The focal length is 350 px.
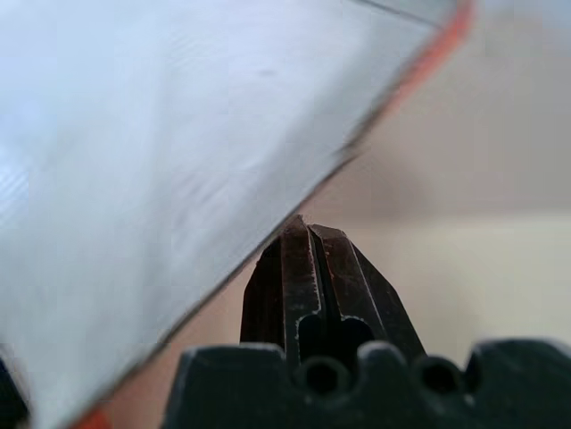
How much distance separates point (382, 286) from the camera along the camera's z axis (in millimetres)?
72

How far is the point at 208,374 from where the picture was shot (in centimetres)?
5.3

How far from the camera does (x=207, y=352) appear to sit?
0.185 ft

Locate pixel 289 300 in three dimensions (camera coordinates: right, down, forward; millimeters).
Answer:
(1, 16, 66)

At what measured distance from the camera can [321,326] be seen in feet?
0.215

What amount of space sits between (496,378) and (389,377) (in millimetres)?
16

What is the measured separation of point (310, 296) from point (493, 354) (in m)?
0.031

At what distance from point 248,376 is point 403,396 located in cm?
2.3

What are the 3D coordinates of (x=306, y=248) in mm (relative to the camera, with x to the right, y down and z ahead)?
(5, 8, 79)

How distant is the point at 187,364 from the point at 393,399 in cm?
3.1

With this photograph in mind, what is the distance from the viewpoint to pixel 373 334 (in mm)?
63

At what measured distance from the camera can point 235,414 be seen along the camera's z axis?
0.049 metres

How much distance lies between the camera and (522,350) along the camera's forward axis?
0.057m

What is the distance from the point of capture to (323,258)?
79 millimetres

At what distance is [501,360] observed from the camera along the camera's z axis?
0.183 ft

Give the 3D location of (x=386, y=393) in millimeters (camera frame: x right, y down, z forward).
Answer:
(16, 27, 53)
